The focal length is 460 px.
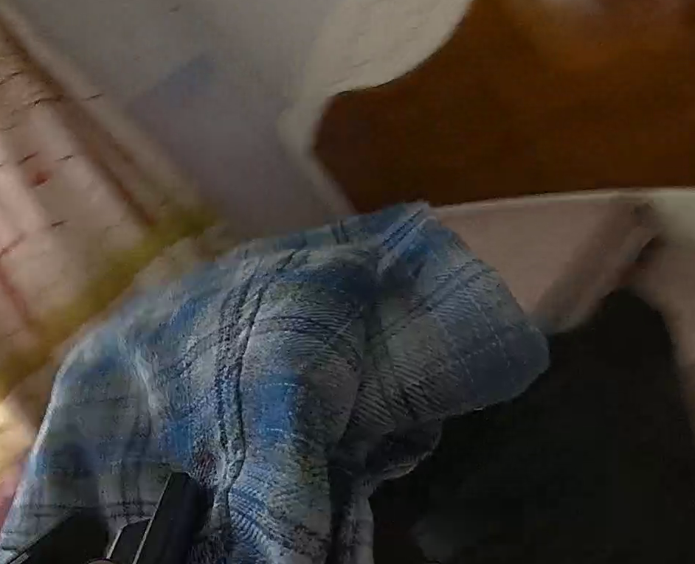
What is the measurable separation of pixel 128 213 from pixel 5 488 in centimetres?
78.8

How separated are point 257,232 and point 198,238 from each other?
0.248m

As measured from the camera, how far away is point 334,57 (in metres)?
0.955

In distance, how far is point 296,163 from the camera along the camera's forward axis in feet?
4.819

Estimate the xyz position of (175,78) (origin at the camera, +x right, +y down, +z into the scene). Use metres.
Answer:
(-0.528, -0.704, 1.331)

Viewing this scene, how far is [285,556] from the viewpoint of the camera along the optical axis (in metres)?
0.074

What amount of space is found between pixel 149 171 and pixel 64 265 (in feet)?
1.196

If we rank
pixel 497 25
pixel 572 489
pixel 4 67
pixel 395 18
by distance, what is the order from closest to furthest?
pixel 572 489, pixel 497 25, pixel 395 18, pixel 4 67

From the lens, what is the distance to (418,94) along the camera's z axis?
0.809m

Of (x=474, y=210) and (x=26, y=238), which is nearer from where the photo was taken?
(x=474, y=210)

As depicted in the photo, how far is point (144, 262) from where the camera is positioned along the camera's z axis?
1.172m

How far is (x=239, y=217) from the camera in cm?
142.1

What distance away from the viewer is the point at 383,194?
46.67 inches

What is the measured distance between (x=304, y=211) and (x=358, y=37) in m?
0.734

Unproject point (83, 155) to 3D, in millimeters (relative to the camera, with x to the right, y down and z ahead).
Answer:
(-719, -394, 1103)

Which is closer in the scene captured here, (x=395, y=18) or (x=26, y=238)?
(x=395, y=18)

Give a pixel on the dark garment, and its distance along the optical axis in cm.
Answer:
[595,484], 19.4 cm

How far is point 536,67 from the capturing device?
0.548 m
